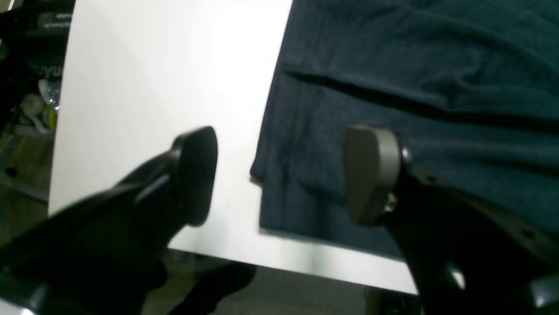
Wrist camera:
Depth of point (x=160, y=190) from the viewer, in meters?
0.073m

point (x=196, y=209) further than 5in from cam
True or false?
false

